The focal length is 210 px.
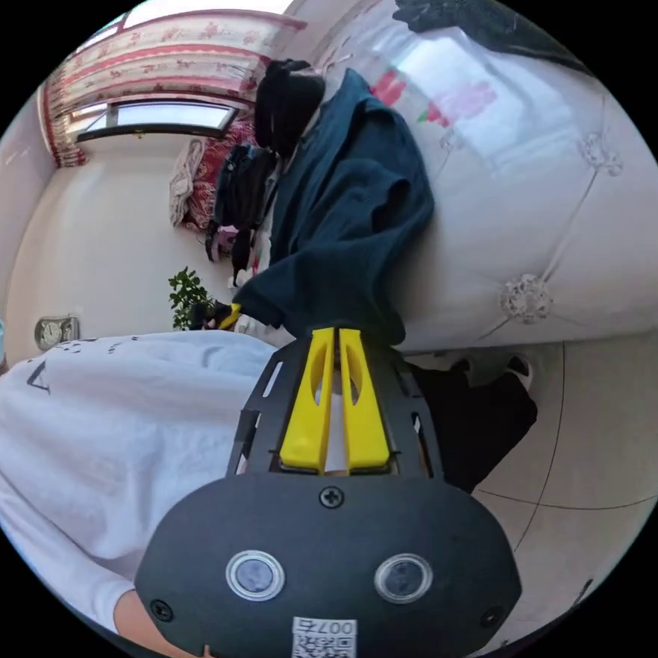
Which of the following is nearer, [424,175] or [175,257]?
[424,175]

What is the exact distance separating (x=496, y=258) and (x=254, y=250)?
1197mm

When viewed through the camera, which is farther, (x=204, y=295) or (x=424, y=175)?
(x=204, y=295)

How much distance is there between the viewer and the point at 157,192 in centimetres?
134.7

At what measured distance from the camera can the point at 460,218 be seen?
0.139 meters

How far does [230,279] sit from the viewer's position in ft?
5.131

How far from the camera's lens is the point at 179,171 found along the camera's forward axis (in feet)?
3.512

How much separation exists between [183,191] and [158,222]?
0.540m

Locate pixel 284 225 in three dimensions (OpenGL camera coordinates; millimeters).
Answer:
(-105, 249, -464)

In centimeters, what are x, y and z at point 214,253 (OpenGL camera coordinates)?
(-94.8, 63.6, -152.7)

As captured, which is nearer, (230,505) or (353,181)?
(230,505)

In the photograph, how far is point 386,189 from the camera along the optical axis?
191 mm

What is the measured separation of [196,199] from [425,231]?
1758 millimetres

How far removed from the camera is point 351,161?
26.5cm

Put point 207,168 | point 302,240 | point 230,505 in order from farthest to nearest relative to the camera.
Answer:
point 207,168 → point 302,240 → point 230,505

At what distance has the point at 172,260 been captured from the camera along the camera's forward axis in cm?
143.5

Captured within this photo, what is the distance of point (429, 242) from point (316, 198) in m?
0.281

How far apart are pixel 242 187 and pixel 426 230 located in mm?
931

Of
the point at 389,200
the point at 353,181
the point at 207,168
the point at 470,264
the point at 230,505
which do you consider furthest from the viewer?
the point at 207,168

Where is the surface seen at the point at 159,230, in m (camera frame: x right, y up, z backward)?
(-1.500, 0.887, -1.375)

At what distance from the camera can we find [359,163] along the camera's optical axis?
24.4cm

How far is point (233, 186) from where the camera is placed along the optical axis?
74.3cm

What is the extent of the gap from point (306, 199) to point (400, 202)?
0.952 ft
